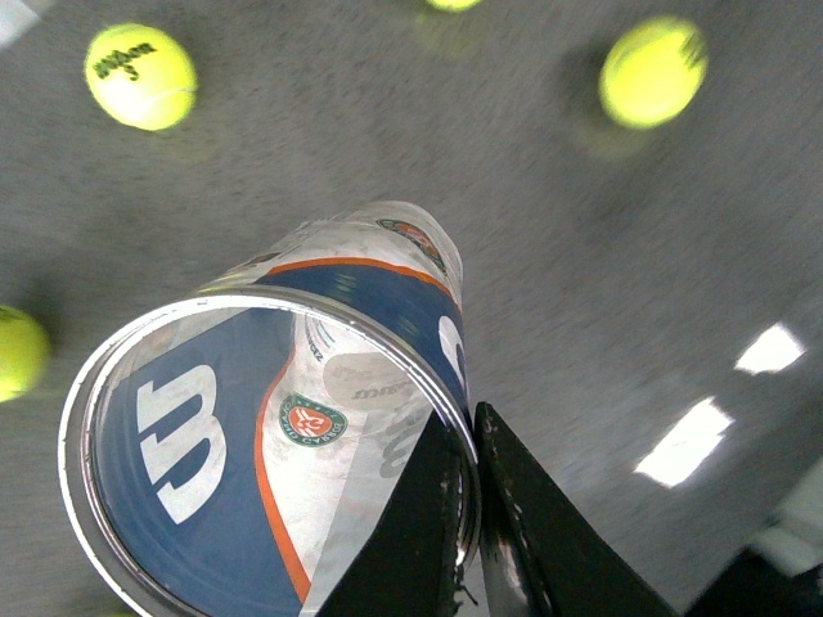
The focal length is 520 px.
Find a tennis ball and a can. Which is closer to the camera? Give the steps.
Tennis ball: at (142, 77), depth: about 34.2 cm
Can: at (241, 429), depth: about 14.2 cm
Comparison: 14.2 < 34.2
Answer: can
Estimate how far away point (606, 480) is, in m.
0.37
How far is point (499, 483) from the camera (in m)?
0.08
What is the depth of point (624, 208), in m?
0.39
